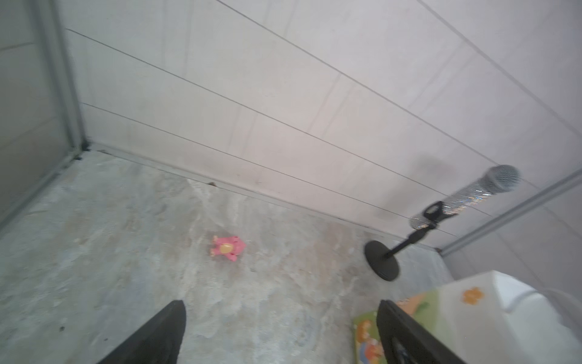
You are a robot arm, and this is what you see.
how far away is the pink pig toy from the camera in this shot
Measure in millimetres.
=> ~379 millimetres
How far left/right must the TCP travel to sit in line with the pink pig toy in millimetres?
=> 97 millimetres to the left
